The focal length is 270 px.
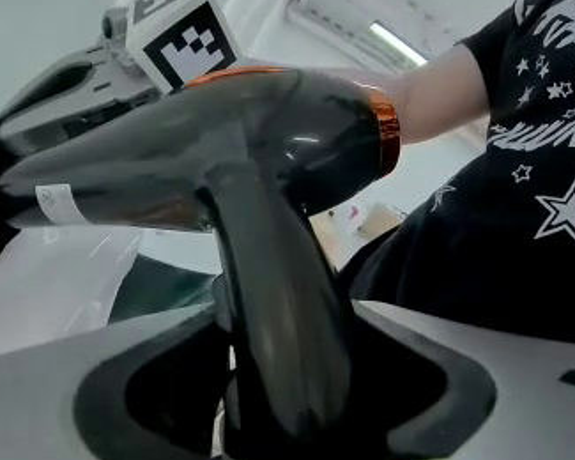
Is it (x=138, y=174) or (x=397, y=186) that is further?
(x=397, y=186)

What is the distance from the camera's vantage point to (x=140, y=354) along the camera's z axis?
0.233ft

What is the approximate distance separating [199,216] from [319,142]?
2.39 inches

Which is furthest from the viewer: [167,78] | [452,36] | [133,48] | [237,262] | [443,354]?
[452,36]

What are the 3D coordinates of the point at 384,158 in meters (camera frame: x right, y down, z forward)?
(0.047, -0.033, 0.121)

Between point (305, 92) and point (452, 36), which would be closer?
point (305, 92)

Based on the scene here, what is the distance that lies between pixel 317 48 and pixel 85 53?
410.7 cm

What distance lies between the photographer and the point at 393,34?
2.579 m

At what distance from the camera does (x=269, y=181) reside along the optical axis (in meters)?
0.103

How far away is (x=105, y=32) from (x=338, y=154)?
199mm

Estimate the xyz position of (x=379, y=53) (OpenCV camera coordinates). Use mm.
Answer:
(1403, -2562, 3290)

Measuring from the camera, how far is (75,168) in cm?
10.7

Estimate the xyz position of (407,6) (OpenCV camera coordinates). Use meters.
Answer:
(1.410, -2.467, 2.206)

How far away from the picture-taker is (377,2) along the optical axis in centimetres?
221.8

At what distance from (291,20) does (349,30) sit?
892 mm

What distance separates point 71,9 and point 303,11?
3.673m

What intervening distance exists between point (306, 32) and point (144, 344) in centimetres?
429.8

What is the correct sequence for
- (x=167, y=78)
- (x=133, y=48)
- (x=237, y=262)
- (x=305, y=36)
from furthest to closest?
(x=305, y=36), (x=167, y=78), (x=133, y=48), (x=237, y=262)

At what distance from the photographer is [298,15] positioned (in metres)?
3.026

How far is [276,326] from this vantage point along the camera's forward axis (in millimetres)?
84

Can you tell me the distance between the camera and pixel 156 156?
10.4 centimetres

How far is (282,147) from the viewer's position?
0.106 metres

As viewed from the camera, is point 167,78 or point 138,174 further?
point 167,78
